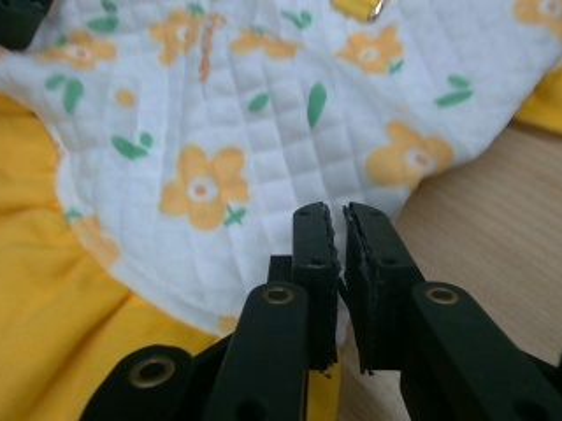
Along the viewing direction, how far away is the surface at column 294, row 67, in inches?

roughly 5.4 inches

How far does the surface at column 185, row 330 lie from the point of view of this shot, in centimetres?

roughly 10.4 centimetres

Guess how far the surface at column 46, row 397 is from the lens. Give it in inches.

roughly 3.9 inches

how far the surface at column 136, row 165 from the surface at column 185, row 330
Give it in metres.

roughly 0.067 metres

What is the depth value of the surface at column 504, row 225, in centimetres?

roughly 13.0 centimetres

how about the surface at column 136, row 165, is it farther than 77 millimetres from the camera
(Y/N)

Y

